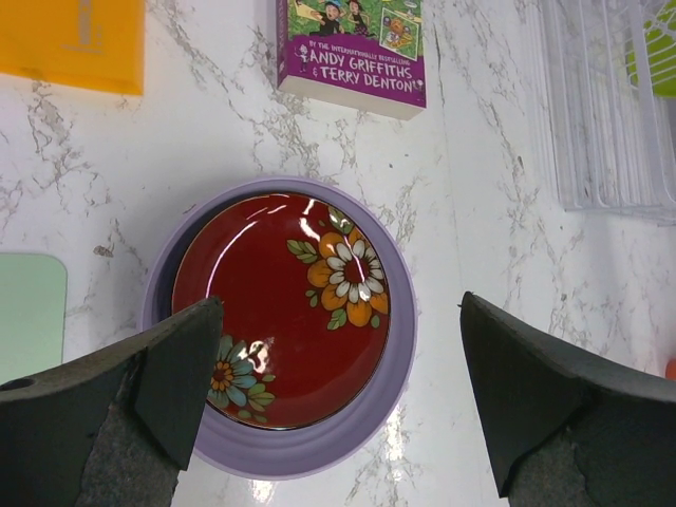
What's the depth of the lavender plate at (317, 456) in this frame? Answer: approximately 27.5 centimeters
Let me check the distance from the red patterned plate at (280, 307) to the spot at pixel (641, 170). Answer: approximately 60.6 centimeters
What's the z-distance of the spot at pixel (420, 327) from the camera? Answer: approximately 36.1 centimeters
Which of these two is further from the camera: the red patterned plate at (280, 307), the spot at pixel (442, 242)? Answer: the spot at pixel (442, 242)
